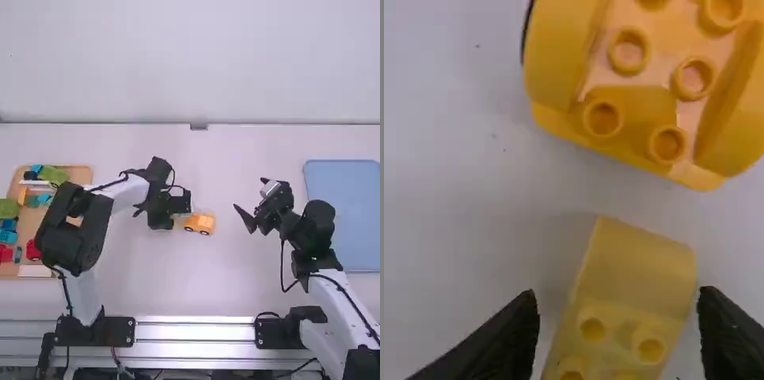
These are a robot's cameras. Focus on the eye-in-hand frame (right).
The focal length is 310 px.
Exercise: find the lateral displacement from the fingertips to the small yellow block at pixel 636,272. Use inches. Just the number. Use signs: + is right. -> 0.2
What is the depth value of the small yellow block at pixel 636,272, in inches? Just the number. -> 3.4
